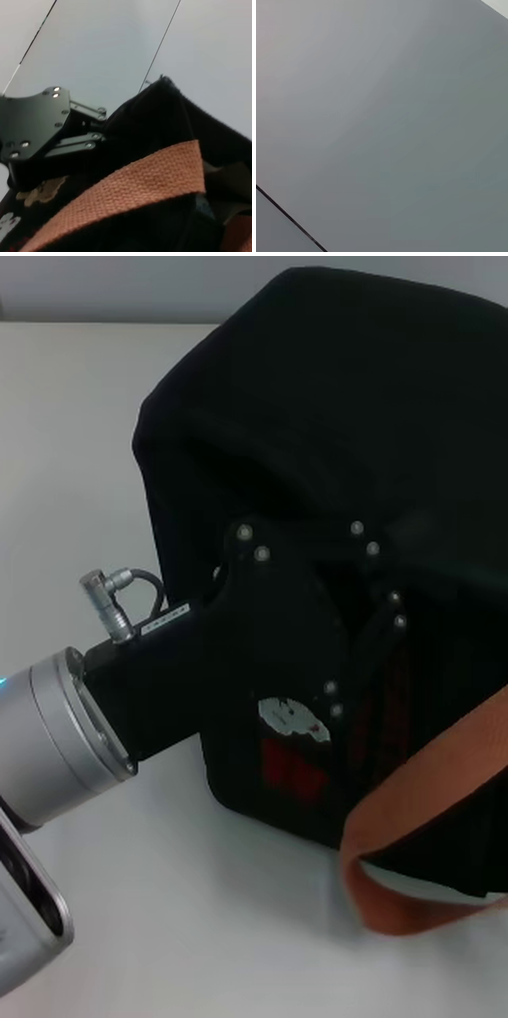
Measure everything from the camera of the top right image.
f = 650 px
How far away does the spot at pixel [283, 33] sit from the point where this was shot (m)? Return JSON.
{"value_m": 0.904}
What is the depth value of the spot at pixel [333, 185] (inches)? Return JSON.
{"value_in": 33.8}
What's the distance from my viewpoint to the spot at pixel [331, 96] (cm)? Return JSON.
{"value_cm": 86.3}
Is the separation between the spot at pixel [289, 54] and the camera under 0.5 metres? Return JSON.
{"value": false}
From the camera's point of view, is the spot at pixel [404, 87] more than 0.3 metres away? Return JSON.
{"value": true}
